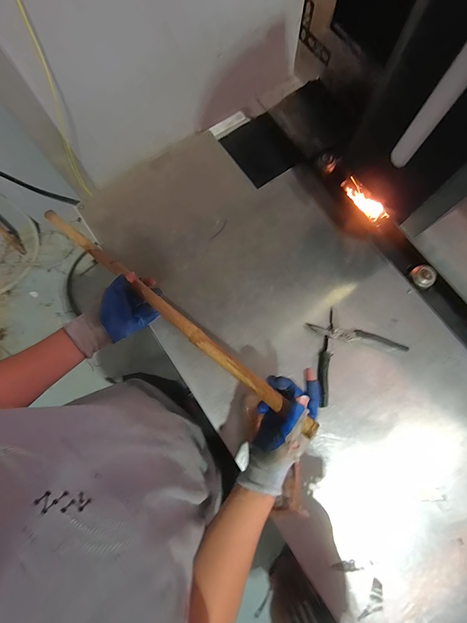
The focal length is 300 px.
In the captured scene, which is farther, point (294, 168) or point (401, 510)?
point (294, 168)

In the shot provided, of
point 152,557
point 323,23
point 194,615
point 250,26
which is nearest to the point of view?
point 152,557

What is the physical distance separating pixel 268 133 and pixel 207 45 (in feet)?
3.215

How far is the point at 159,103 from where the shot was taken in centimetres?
149.4

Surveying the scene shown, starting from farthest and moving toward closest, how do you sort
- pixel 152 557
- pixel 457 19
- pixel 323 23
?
pixel 323 23
pixel 457 19
pixel 152 557

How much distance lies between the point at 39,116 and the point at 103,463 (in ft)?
4.680

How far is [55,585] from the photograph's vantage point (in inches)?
7.59

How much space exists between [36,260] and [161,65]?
1.114 meters

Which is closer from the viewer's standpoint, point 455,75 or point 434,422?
point 455,75

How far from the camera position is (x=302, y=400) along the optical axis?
16.33 inches

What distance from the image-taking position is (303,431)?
1.377 ft

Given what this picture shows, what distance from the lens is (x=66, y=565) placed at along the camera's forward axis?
0.205 m

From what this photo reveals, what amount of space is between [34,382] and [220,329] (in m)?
0.338

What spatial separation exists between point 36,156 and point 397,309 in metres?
1.597

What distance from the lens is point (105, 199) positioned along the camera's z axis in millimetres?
717

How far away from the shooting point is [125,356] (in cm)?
139.8

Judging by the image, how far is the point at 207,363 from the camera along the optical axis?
2.003ft

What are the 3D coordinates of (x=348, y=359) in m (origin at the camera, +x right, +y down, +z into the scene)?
(0.231, 0.096, 0.605)

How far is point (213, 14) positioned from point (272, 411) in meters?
1.596

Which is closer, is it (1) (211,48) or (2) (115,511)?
(2) (115,511)

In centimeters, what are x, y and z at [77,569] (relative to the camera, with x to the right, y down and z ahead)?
(-10.7, 17.8, 20.7)

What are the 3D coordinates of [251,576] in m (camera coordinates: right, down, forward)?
(0.075, 1.119, 1.270)

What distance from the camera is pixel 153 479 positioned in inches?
12.97
